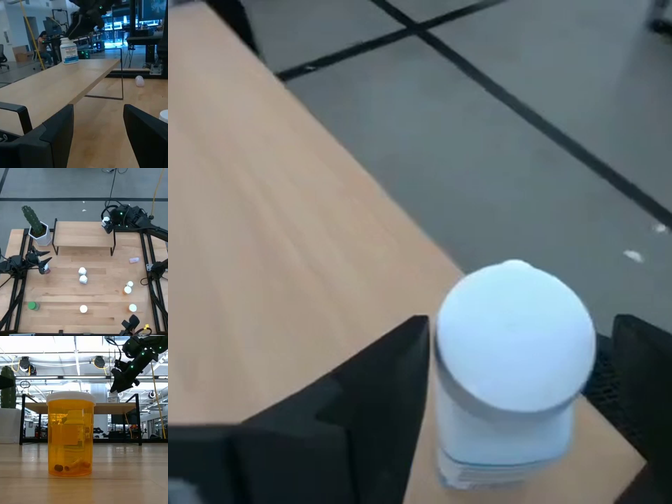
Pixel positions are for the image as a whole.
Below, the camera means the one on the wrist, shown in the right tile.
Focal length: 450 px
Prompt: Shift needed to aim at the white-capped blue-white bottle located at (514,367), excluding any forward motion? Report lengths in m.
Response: 0.002 m to the left and 0.005 m down

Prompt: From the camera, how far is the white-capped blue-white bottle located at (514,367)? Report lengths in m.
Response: 0.104 m

